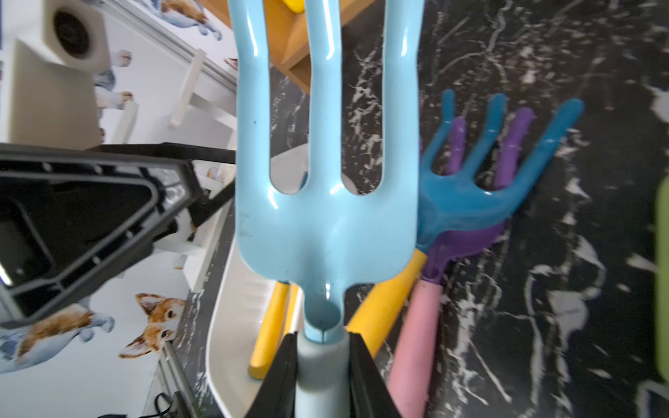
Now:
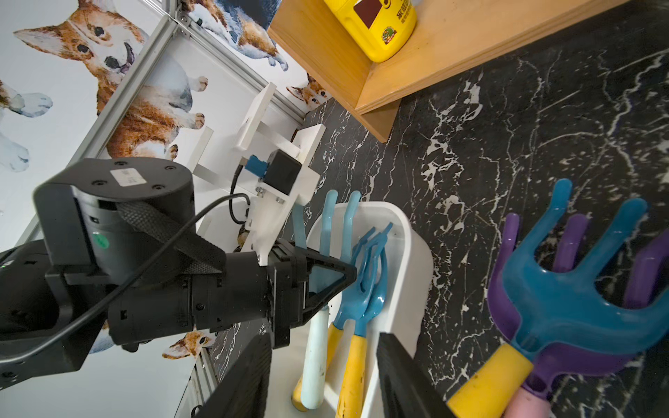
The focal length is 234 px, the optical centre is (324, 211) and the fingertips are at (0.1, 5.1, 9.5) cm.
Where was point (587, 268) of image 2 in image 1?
[468, 166]
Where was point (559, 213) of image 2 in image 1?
[448, 125]
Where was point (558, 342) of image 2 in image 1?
[446, 231]
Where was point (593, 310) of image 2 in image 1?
[471, 198]
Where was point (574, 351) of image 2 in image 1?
[457, 235]
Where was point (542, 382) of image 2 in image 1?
[435, 270]
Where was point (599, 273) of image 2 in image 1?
[478, 169]
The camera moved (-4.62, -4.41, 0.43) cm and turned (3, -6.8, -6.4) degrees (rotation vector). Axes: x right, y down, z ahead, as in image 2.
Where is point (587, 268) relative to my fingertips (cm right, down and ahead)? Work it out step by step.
In image 1: (468, 166)
Lens distortion: small
Corrected for the turn = (468, 166) rotated by (-3, 6.8, 6.4) degrees = (512, 194)
Disparity in x = 512 - 587 = -75 px
Pixels from centre = 512 - 324 = 188 px
Depth = (focal length * move right - pixels from centre * move ahead) / disparity = (234 * (-4.62) - 188 * 0.43) / (-75) = (-1081.08 - 80.84) / (-75) = -1161.92 / (-75) = 15.5 cm
Right of the camera ≈ 17.5 cm
Down from the camera ≈ 3.5 cm
Offset = (right, down, depth) - fingertips = (17.5, 3.5, 15.5) - (0.1, 5.1, 9.5) = (17.4, -1.6, 6.0) cm
Would the fingertips close on that exact spot? no
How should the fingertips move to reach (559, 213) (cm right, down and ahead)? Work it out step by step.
In image 1: (448, 125)
Lens distortion: small
Corrected for the turn = (448, 125) rotated by (-3, 6.8, 6.4) degrees = (493, 149)
Disparity in x = 493 - 559 = -66 px
Pixels from centre = 493 - 324 = 169 px
Depth = (focal length * move right - pixels from centre * move ahead) / disparity = (234 * (-4.62) - 169 * 0.43) / (-66) = (-1081.08 - 72.67) / (-66) = -1153.75 / (-66) = 17.5 cm
Right of the camera = (x - centre x) * depth / focal length = (559 - 324) * 17.5 / 234 = 17.6 cm
Down from the camera = (y - centre y) * depth / focal length = (213 - 211) * 17.5 / 234 = 0.1 cm
Offset = (right, down, depth) - fingertips = (17.6, 0.1, 17.5) - (0.1, 5.1, 9.5) = (17.5, -5.0, 8.0) cm
Would the fingertips close on that exact spot? no
